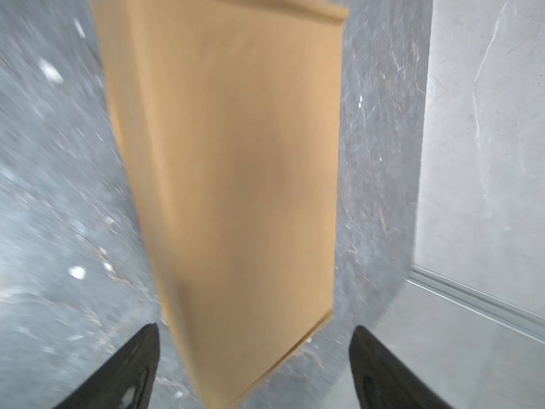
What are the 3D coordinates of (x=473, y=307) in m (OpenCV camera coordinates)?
(0.476, 0.229, 0.584)

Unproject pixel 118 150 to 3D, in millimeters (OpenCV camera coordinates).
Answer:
(-101, -33, 143)

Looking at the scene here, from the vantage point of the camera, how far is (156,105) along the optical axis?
0.104 m

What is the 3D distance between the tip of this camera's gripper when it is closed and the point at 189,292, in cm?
6.4

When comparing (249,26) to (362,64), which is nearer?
(249,26)

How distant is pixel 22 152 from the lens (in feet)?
0.374

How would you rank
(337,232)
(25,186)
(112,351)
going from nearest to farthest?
1. (25,186)
2. (112,351)
3. (337,232)

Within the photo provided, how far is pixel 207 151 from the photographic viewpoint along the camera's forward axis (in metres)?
0.126

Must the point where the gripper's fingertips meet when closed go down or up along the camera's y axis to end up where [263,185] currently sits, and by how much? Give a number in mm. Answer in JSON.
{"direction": "up", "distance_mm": 63}

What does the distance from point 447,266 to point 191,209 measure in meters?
0.698

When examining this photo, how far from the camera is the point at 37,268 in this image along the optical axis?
0.128 m

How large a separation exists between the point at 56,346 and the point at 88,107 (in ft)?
0.487

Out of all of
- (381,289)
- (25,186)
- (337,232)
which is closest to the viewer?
(25,186)

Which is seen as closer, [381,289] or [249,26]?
[249,26]

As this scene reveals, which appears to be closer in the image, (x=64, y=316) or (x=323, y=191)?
(x=64, y=316)

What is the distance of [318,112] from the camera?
0.184 meters

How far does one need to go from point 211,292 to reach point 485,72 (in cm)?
52.6

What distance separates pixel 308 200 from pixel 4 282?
0.672 feet

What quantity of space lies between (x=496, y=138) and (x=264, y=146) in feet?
1.596

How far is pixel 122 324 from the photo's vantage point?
6.64 inches

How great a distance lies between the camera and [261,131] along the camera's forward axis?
0.149 meters

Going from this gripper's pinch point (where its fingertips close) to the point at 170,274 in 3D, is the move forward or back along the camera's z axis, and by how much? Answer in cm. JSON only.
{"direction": "forward", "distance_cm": 4.1}

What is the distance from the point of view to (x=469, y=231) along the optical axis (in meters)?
0.533

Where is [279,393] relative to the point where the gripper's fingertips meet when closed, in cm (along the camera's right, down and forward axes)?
(1.8, 21.2, 24.7)

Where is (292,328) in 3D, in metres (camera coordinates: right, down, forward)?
(0.019, 0.114, 0.228)

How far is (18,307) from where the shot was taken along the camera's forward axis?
12.6 centimetres

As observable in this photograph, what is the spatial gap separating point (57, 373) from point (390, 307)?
66.7cm
